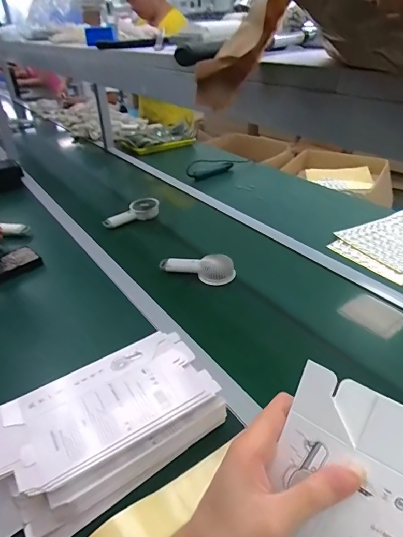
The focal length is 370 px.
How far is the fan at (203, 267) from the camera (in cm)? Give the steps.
Endpoints: (161, 269), (235, 270)
Real size ≈ 18.2 cm
Size in pixels = √((235 - 161)² + (270 - 269)²) = 74 px
Distance from the camera = focal length × real size / size in pixels = 370 × 18.2 / 74 = 91.0 cm
